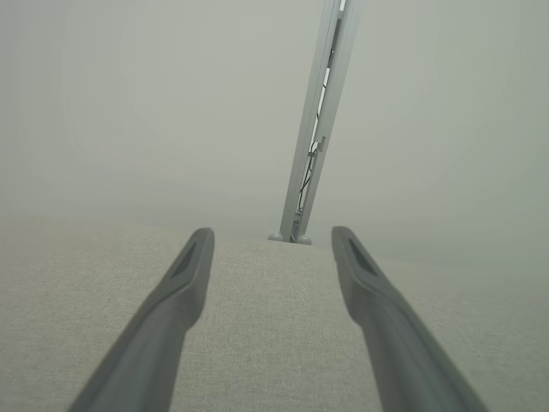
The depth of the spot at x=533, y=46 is 61.0 centimeters.
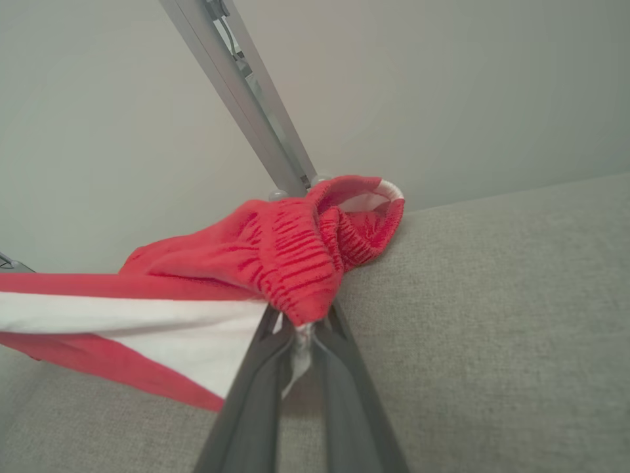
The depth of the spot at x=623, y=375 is 10.4 centimeters.
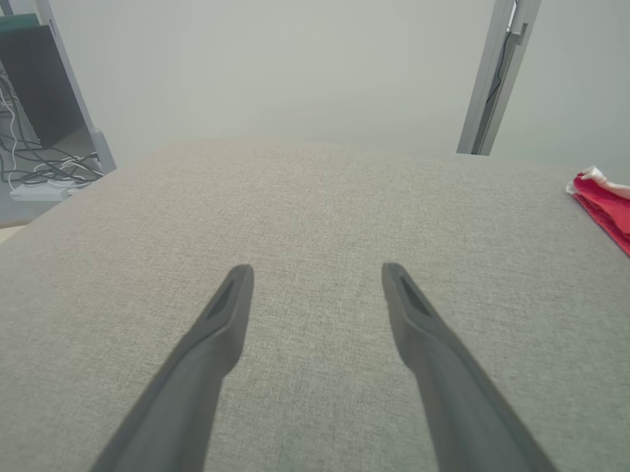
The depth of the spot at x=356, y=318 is 19.5 centimeters.
